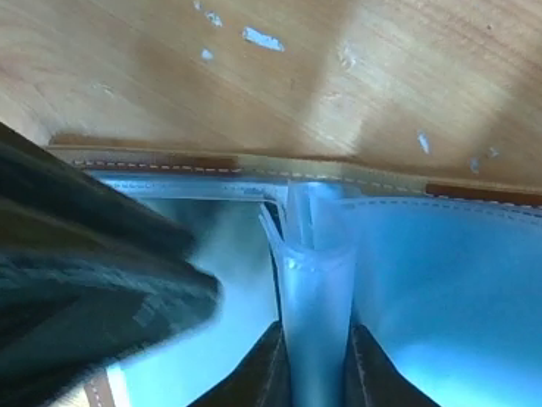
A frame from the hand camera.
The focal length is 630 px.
**Question:** How far away from the viewer does the surface at column 150, row 193 sit?
**Answer:** About 0.149 meters

**Question:** How far into the scene is the surface at column 229, row 406, counting from the camera?
**Answer:** About 0.090 meters

**Question:** How much more distant from the viewpoint is the surface at column 369, row 328 than the surface at column 467, row 34?
**Answer:** About 0.021 meters

